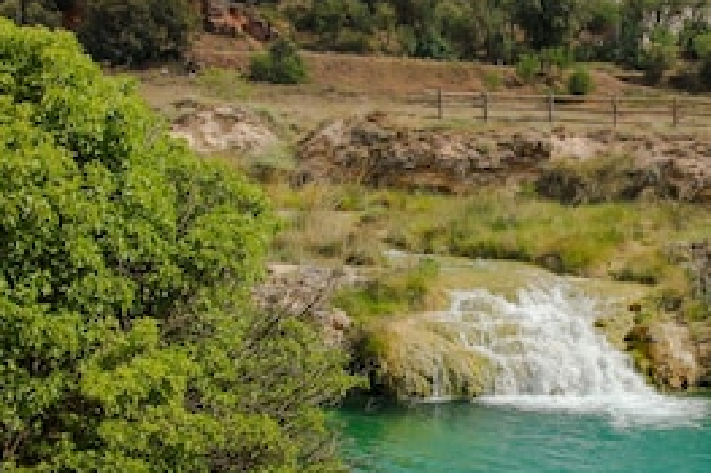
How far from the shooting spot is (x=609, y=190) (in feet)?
119

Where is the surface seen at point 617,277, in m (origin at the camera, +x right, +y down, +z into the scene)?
(5.62, 0.87, 29.08)

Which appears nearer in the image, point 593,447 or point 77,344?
point 77,344

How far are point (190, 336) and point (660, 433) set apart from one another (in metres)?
11.8

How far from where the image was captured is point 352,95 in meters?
52.3

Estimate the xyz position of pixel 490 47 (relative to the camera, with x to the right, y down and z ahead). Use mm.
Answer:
(6949, -9752, 70492)

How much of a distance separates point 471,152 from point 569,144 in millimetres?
2804

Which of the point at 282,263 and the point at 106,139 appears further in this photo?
the point at 282,263

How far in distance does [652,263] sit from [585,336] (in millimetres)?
4005

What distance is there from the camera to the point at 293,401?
12.2 meters

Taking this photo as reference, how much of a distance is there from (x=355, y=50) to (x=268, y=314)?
178ft

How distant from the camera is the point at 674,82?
6650cm

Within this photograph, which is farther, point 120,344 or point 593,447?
point 593,447

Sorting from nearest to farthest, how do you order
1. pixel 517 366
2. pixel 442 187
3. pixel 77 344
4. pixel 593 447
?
pixel 77 344 < pixel 593 447 < pixel 517 366 < pixel 442 187

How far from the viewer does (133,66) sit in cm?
5823

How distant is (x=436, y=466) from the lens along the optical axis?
19660 millimetres

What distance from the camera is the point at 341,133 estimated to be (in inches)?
1624

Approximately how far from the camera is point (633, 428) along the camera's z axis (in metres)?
21.9

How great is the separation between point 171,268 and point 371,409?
12.5 metres

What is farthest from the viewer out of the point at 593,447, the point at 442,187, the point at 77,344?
the point at 442,187

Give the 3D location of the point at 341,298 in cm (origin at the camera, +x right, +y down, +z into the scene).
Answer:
(-24, 119, 2656)

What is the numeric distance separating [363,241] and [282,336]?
17599 mm

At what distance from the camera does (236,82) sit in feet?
173
